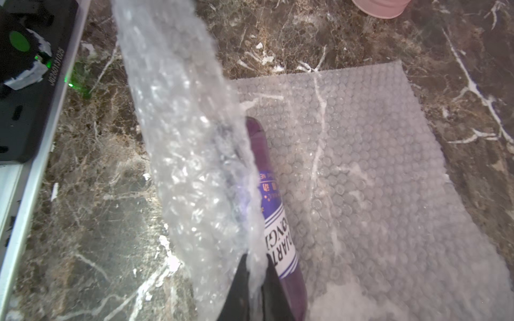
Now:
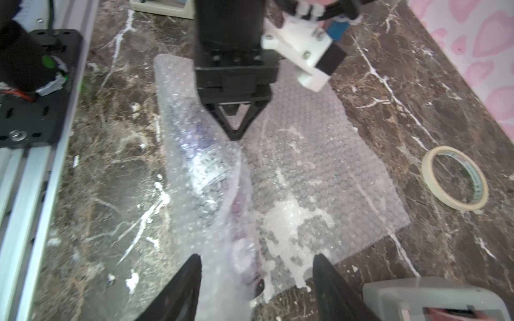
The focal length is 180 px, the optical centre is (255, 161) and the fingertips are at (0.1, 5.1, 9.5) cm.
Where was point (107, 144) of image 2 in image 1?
[99, 169]
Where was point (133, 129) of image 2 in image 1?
[136, 149]
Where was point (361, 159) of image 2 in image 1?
[454, 226]
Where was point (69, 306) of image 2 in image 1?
out of view
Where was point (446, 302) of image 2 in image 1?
out of view
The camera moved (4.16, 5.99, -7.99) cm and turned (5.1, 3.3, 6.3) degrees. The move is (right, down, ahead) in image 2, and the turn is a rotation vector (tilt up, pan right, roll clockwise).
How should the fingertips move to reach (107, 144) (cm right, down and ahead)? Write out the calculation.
In image 1: (99, 169)
Lens distortion: small
With the camera's turn undone = (99, 169) rotated by (-5.1, -3.3, -6.3) degrees = (81, 205)
Shift in y = 205 - 144 = 61 px
Pixels from centre = 205 - 161 = 44 px
Depth = (focal length × move down - pixels from centre × move ahead) / shift = (180 × 5.99 - 44 × (-7.99)) / 61 = (1078.2 - (-351.56)) / 61 = 1429.76 / 61 = 23.4 cm
Right of the camera ≈ -19.2 cm
Down from the camera ≈ -2.0 cm
Offset = (right, down, depth) - fingertips = (-19.2, -2.0, 23.4) - (0.1, 5.1, 9.5) = (-19.3, -7.1, 13.9) cm
Is that point where the fingertips would close? no
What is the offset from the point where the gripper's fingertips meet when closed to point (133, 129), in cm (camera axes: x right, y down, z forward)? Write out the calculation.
In image 1: (136, 149)
Lens distortion: small
With the camera's turn undone = (136, 149) rotated by (-5.1, -3.3, -6.3) degrees = (121, 179)
Shift in y = 179 - 129 = 50 px
Pixels from centre = 179 - 161 = 18 px
Depth = (focal length × move down - pixels from centre × move ahead) / shift = (180 × 5.99 - 18 × (-7.99)) / 50 = (1078.2 - (-143.82)) / 50 = 1222.02 / 50 = 24.4 cm
Right of the camera ≈ -16.5 cm
Down from the camera ≈ -4.0 cm
Offset = (right, down, depth) - fingertips = (-16.5, -4.0, 24.4) - (0.1, 5.1, 9.5) = (-16.6, -9.1, 14.9) cm
Is that point where the fingertips would close? no
